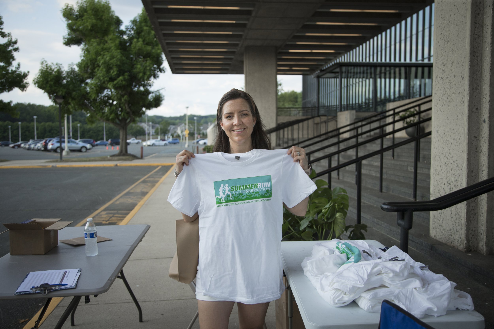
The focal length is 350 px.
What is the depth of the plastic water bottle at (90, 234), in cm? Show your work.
Opposite edges: (89, 218), (91, 256)
Real span ≈ 26.1 cm
Span in the image = √((91 - 89)² + (256 - 218)²) = 38 px
Distance from the camera = focal length · real span / span in the image = 350 · 26.1 / 38 = 240.4 cm
